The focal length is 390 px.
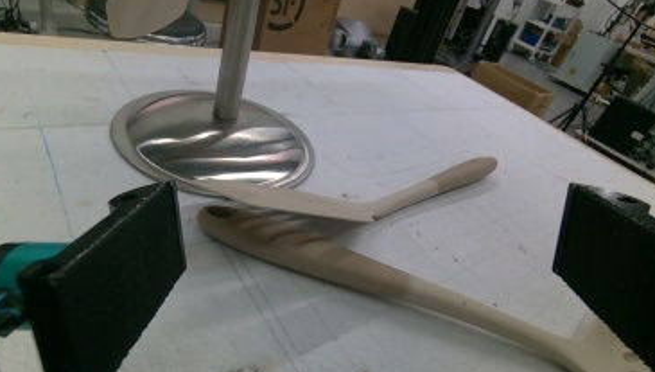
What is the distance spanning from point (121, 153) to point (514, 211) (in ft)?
1.052

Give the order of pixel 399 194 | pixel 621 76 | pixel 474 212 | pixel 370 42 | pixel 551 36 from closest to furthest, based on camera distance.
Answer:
pixel 399 194 < pixel 474 212 < pixel 370 42 < pixel 621 76 < pixel 551 36

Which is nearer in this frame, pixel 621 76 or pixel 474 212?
pixel 474 212

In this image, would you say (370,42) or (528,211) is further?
(370,42)

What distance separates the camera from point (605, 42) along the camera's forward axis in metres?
3.485

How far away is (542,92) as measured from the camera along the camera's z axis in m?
2.144

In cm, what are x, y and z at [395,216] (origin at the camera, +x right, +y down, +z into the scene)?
(5.0, 2.2, 28.7)

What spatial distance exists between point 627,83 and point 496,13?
1298 mm

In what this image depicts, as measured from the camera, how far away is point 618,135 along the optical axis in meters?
2.721

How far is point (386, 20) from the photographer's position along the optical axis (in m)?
3.253

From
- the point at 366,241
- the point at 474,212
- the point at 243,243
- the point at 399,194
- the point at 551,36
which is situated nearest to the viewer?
the point at 243,243

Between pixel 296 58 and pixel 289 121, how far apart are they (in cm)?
19.0

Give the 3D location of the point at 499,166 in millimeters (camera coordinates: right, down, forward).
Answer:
(189, -22, 426)

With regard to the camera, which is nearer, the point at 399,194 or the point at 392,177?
the point at 399,194

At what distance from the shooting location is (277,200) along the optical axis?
0.686ft

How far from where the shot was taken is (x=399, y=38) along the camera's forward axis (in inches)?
111.84

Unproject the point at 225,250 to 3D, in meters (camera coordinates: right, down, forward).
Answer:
(-0.056, 0.035, 0.213)

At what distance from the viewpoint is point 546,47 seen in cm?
418.0

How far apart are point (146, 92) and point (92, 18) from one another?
911 millimetres

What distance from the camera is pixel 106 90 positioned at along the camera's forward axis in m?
0.307

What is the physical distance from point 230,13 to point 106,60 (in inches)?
6.68

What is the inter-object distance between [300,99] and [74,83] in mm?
199

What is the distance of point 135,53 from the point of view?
1.240ft
